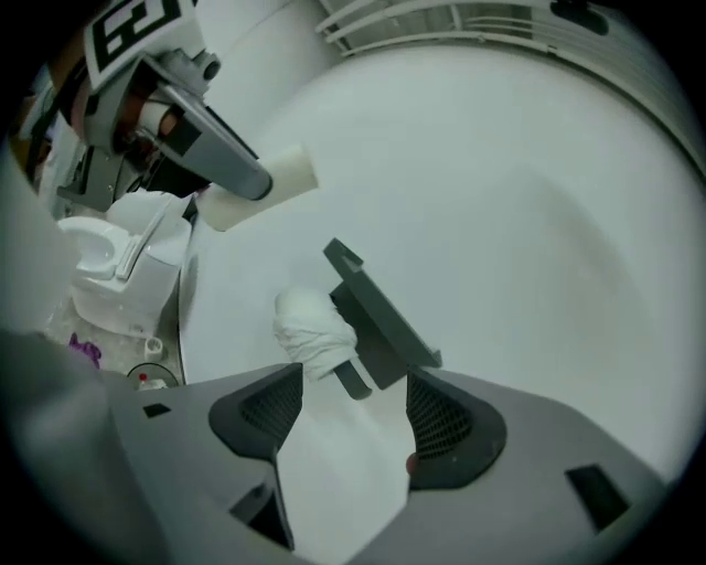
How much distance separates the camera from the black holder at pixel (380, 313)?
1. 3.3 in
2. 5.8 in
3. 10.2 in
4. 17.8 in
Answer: 2
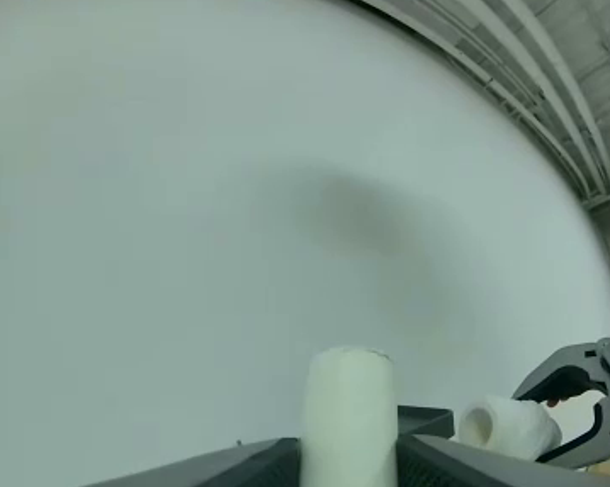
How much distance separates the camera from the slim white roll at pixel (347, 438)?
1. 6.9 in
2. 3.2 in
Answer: 2
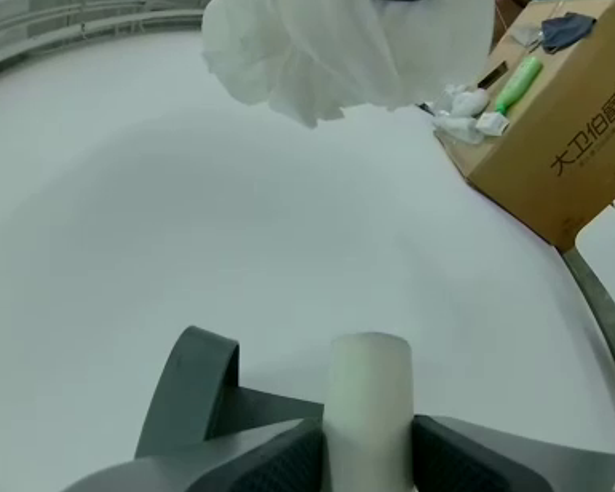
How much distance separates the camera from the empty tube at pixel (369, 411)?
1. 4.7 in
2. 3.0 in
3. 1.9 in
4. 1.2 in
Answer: 2
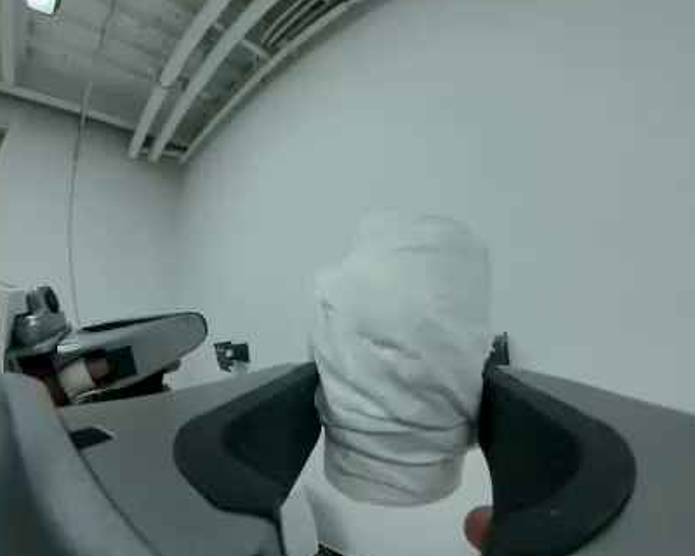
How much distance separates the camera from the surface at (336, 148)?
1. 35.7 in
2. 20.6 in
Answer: 1
